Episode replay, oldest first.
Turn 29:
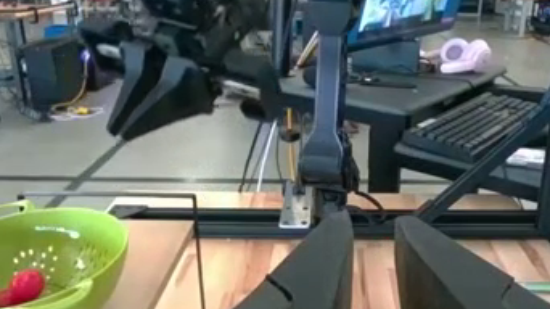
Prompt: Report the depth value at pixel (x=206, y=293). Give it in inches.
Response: 23.8

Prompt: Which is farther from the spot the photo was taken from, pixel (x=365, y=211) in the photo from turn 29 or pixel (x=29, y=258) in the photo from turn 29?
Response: pixel (x=365, y=211) in the photo from turn 29

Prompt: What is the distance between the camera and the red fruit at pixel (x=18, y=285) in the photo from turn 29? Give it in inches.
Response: 18.6

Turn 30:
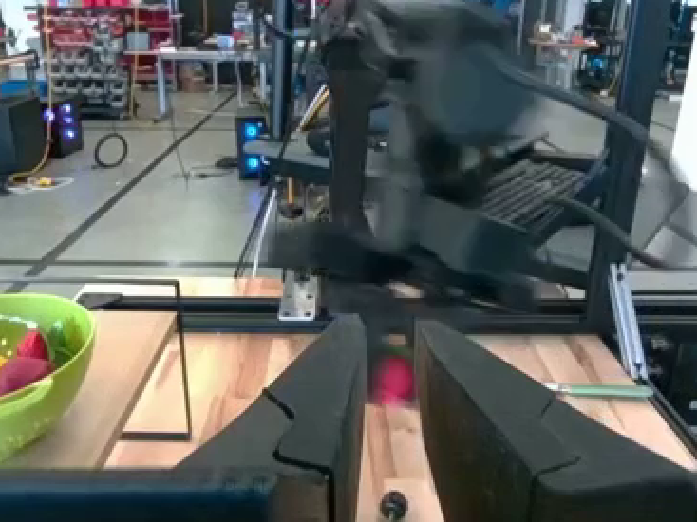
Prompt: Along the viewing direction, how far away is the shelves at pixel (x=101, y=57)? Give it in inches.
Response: 163.0

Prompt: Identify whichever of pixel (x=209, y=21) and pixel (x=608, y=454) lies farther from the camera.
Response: pixel (x=209, y=21)

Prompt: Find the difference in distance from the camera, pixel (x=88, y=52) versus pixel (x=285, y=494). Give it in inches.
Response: 160.2

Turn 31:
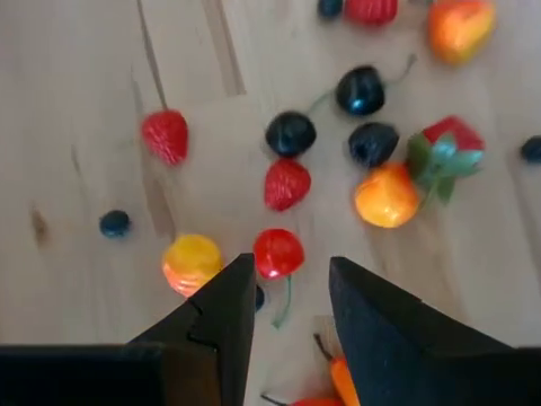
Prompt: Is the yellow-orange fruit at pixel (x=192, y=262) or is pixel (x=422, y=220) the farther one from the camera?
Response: pixel (x=422, y=220)

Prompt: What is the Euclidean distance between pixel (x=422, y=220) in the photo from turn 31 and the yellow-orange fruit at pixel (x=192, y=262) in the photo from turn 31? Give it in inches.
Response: 4.9

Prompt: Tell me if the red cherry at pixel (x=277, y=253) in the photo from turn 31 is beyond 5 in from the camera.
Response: yes

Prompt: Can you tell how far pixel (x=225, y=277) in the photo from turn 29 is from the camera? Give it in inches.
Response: 24.7

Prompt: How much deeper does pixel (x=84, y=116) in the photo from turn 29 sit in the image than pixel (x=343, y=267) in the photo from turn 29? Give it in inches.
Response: 138.0

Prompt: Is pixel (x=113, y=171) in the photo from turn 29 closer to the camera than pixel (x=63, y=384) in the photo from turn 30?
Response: no

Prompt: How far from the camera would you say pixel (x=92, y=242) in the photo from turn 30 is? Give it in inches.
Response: 107.6

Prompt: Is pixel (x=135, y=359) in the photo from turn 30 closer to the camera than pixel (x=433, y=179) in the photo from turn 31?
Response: no

